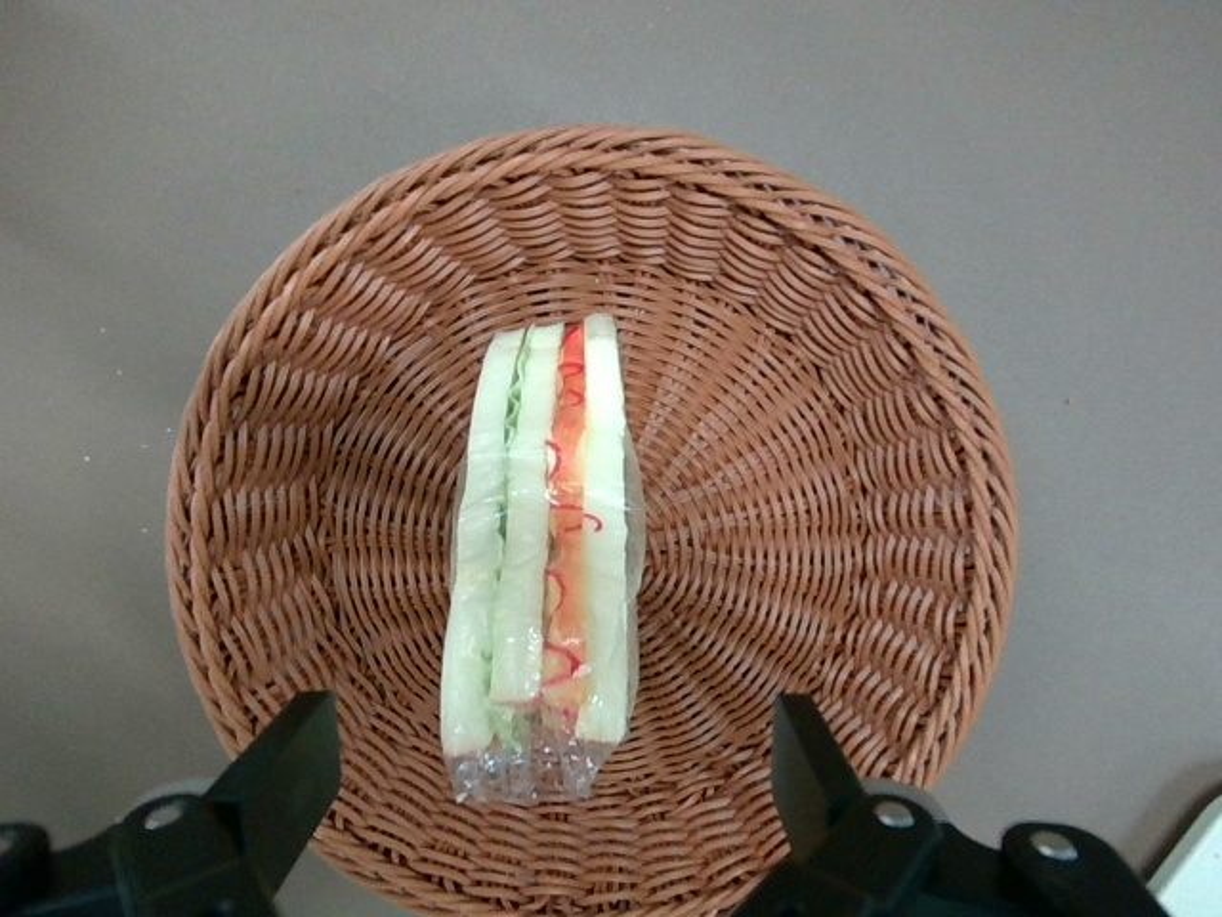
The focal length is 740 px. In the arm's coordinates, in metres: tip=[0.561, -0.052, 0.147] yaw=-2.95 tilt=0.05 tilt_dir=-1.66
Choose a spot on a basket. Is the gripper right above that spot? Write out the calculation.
Basket: at (812, 419)
Where the gripper would land: (566, 662)
Offset right in the image ≈ 0.091 m
Offset up in the image ≈ 0.055 m
Image right, in the arm's axes = (cos(yaw), sin(yaw)) = (cos(-2.95), sin(-2.95)) = (-0.982, -0.190)
Image up, in the arm's axes = (-sin(yaw), cos(yaw)) = (0.190, -0.982)
Move = offset right × image right + offset up × image up = 0.091 × (-0.982, -0.190) + 0.055 × (0.190, -0.982) = (-0.079, -0.071) m
New position = tip + move = (0.561, -0.052) + (-0.079, -0.071) = (0.482, -0.123) m
Distance to move = √((-0.079)² + (-0.071)²) = 0.106 m
Lined up (within 0.02 m)? 0.106 ≥ 0.02, so no
